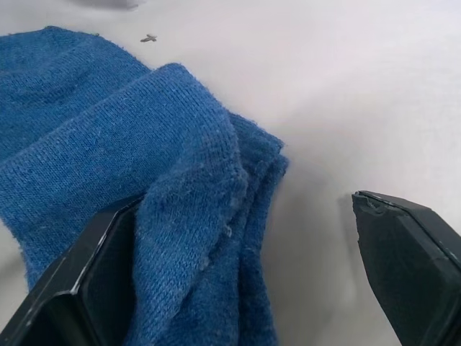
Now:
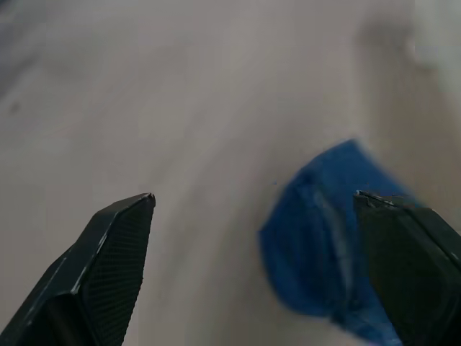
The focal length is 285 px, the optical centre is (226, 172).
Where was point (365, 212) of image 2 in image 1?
on the gripper
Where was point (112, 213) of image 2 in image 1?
on the gripper
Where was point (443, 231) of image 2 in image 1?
on the gripper
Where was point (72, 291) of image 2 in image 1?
on the gripper
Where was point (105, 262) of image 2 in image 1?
on the gripper
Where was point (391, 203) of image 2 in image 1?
on the gripper
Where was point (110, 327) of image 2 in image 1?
on the gripper
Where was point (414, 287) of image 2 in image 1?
on the gripper
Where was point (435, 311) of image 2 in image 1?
on the gripper
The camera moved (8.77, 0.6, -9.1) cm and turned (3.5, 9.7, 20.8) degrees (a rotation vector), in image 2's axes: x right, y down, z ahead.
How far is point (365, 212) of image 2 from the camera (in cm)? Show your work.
Match in image 1: it moves with the camera, so can't triangulate
Depth by eye ≈ 9.0 cm
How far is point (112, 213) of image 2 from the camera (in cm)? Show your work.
Match in image 1: it moves with the camera, so can't triangulate
Depth by eye ≈ 7.4 cm
